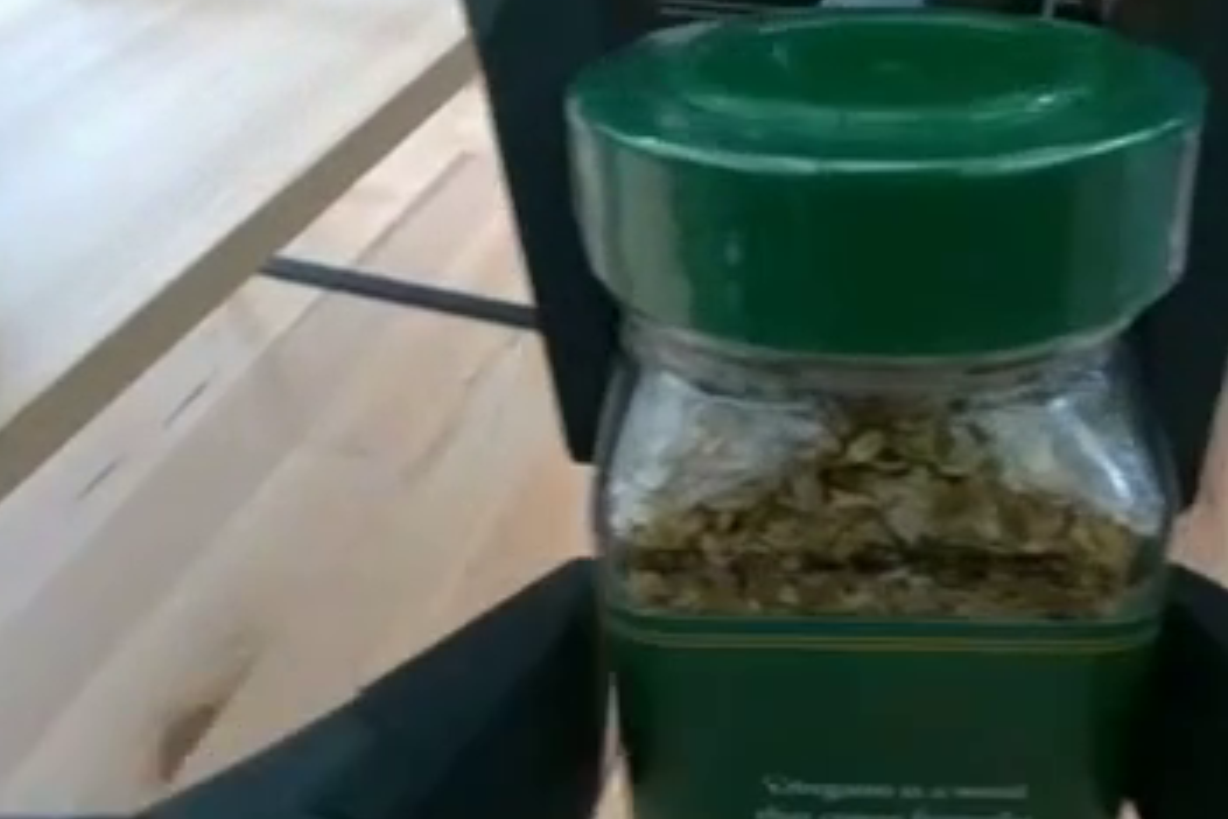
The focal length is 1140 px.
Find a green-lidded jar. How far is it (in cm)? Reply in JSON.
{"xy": [879, 183], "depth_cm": 6.5}
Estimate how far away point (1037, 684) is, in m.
0.080
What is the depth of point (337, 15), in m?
0.313
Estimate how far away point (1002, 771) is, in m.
0.084
